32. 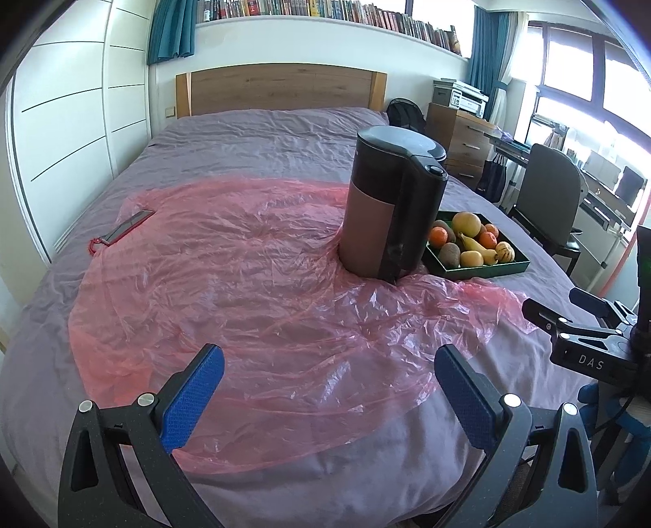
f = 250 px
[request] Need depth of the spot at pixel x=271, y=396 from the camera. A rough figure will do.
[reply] The depth is 24 cm.
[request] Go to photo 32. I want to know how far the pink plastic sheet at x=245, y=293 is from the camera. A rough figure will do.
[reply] 36 cm or so.
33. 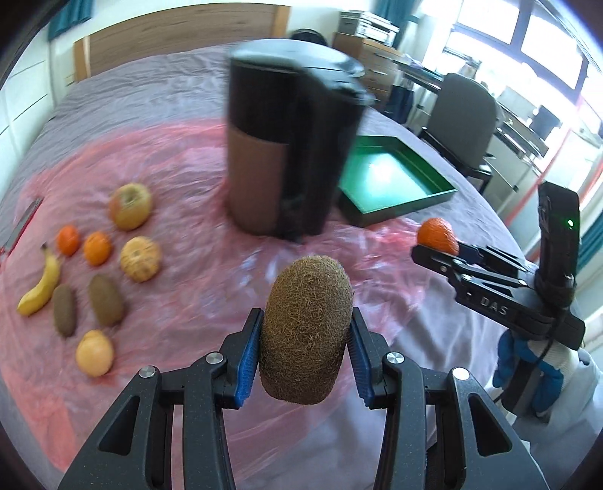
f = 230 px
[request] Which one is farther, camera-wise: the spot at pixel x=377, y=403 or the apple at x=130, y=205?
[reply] The apple at x=130, y=205 is the more distant one.
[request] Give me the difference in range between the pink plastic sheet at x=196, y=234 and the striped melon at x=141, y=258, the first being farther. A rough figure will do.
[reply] It's 6 cm farther away.
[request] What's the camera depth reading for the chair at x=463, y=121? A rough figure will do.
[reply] Roughly 82 cm from the viewpoint.
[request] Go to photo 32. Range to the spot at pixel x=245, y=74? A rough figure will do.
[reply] The spot at pixel x=245, y=74 sits about 126 cm away.
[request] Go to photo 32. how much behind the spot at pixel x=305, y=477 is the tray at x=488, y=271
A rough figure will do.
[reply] 24 cm more distance.
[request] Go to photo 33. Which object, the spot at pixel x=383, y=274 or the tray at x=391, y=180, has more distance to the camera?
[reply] That would be the tray at x=391, y=180.
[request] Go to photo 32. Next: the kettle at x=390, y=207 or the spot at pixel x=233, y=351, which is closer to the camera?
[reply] The spot at pixel x=233, y=351.
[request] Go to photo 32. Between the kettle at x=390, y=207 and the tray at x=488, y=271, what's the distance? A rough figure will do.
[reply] Somewhere around 27 cm.
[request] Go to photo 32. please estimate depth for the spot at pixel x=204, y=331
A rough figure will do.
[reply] Approximately 30 cm.
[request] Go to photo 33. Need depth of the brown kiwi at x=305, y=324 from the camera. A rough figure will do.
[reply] 9 cm, roughly.
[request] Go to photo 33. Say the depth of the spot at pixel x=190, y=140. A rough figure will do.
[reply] I'd estimate 36 cm.
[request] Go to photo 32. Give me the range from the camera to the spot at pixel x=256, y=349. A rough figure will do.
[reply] Estimated at 29 cm.
